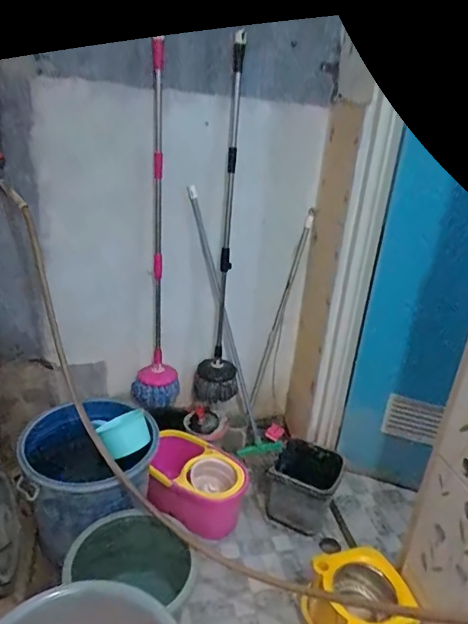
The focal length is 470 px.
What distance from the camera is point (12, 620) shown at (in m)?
0.671

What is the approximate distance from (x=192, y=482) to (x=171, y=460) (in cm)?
16.1

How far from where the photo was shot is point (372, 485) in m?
1.901

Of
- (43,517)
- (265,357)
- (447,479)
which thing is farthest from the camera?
(265,357)

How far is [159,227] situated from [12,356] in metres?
0.749

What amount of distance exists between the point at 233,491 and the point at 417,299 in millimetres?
975

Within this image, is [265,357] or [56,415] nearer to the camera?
[56,415]

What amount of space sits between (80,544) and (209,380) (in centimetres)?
82.4

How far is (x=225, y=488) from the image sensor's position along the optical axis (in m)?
1.699

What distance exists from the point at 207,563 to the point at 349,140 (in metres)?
1.512

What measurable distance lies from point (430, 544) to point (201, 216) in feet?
4.499

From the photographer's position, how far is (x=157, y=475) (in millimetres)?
1612

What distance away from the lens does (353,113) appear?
1.566 m

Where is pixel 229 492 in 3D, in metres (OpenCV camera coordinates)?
(-0.016, 0.658, 1.704)

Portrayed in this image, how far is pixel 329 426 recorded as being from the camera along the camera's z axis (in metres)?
1.996

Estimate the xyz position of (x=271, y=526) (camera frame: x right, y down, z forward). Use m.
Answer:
(0.138, 0.787, 1.724)

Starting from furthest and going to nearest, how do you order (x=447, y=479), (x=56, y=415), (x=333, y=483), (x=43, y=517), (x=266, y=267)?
(x=266, y=267)
(x=333, y=483)
(x=56, y=415)
(x=43, y=517)
(x=447, y=479)

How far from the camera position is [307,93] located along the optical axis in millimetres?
1708

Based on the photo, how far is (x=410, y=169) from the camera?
1.526 m

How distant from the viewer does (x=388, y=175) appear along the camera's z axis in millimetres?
1545

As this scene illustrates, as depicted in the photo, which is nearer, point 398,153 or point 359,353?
point 398,153

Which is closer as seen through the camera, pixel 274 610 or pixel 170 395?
pixel 274 610

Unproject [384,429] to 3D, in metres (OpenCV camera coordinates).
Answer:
(0.603, 0.470, 1.874)
